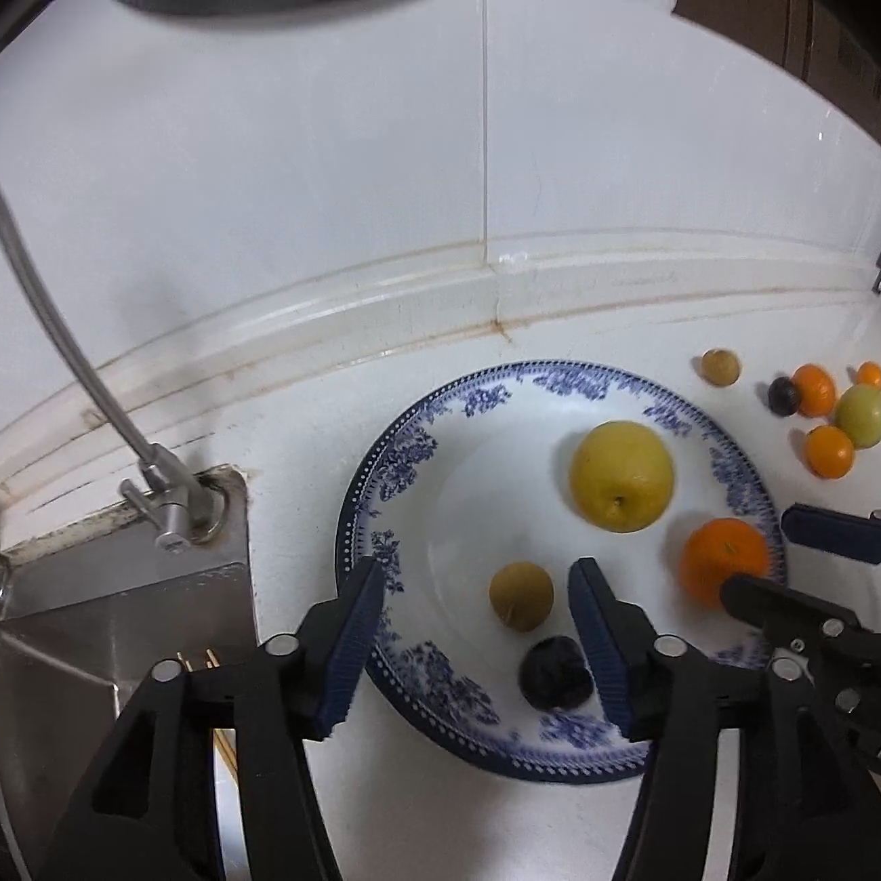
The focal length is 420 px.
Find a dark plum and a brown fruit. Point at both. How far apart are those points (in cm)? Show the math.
Dark plum: pixel (557, 672), depth: about 13.2 cm
Brown fruit: pixel (522, 597), depth: about 15.1 cm
Offset across the image: about 2.6 cm
Depth offset = 15.1 - 13.2 = 1.9 cm
Straight-line distance = sqrt(offset across the image^2 + depth offset^2) = sqrt(2.6^2 + 1.9^2) = 3.2 cm
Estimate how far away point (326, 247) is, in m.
0.21
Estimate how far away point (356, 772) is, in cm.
12.6
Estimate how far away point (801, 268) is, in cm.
33.3
